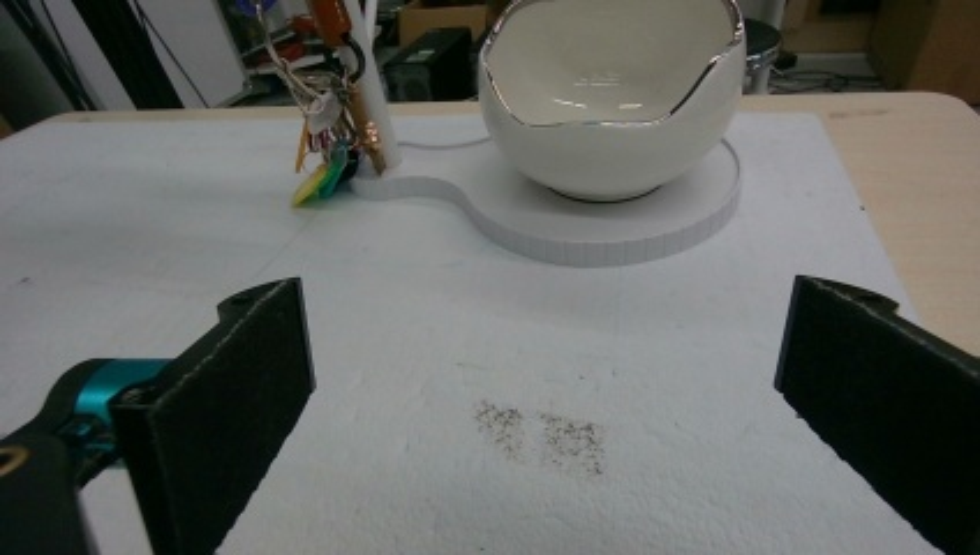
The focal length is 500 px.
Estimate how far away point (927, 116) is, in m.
0.359
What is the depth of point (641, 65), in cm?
30.2
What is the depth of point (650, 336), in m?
0.218
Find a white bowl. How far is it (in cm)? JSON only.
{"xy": [611, 75], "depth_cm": 31.1}
